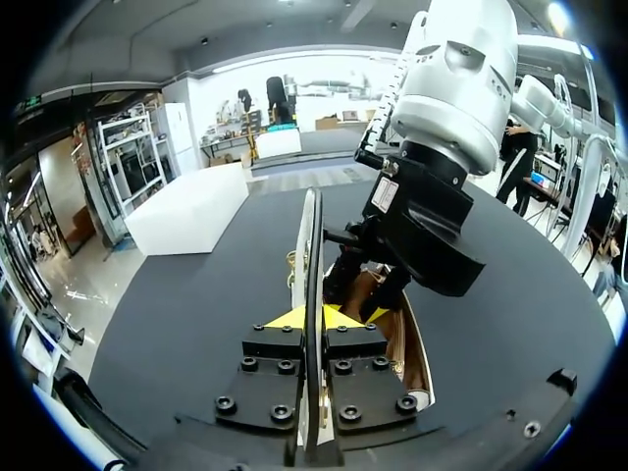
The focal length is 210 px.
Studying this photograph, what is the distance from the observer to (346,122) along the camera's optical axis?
449.4cm

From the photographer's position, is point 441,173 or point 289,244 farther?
point 289,244

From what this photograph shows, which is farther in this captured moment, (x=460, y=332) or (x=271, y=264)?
(x=271, y=264)

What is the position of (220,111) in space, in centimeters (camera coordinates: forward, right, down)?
(447.3, -250.7, -330.0)

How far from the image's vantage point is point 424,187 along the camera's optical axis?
127mm

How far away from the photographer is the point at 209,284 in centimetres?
41.4

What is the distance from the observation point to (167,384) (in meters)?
0.21

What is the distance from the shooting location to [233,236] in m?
0.57

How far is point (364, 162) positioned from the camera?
0.14 m

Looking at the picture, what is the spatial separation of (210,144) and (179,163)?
1327 mm

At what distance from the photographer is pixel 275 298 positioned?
37.1 centimetres

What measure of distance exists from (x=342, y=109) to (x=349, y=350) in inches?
215.49

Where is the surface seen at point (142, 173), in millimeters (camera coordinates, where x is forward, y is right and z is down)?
(2621, -3007, -1073)

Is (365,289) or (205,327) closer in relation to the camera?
(365,289)

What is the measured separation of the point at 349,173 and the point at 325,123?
14.043 feet

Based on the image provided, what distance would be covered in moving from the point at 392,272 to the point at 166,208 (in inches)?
21.41

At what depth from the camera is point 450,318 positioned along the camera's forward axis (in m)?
0.28

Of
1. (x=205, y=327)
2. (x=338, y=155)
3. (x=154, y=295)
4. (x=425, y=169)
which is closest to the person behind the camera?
(x=425, y=169)

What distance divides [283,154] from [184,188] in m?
1.02

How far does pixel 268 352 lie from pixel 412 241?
0.343 feet

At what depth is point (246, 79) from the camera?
412.3 centimetres

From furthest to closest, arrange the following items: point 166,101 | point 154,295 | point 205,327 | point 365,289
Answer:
point 166,101 > point 154,295 > point 205,327 > point 365,289

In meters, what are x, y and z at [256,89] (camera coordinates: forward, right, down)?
(4.302, -1.478, -3.745)
